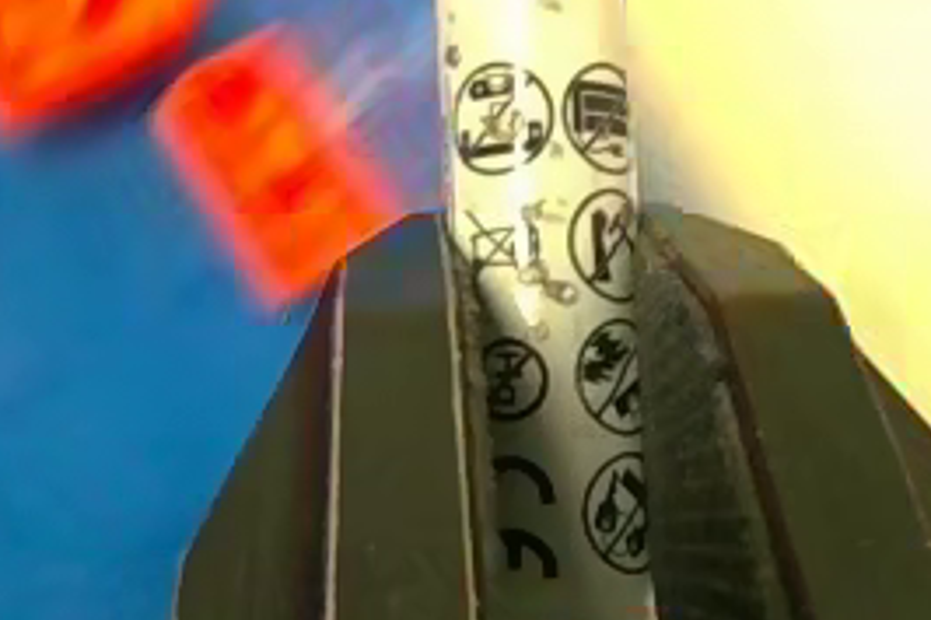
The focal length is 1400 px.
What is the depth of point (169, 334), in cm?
18.6
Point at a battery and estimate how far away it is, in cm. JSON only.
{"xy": [544, 201], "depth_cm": 9.5}
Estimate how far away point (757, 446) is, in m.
0.07
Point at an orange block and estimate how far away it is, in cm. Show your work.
Position in the image: (250, 124)
Opposite edges: (204, 209), (341, 118)
Size in pixels = √((341 − 204)² + (209 − 118)²) = 164 px
Physical size ≈ 2.3 cm
Depth = focal length × physical size ÷ size in pixels = 1400 × 2.3 ÷ 164 = 19.6 cm
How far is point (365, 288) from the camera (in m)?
0.08
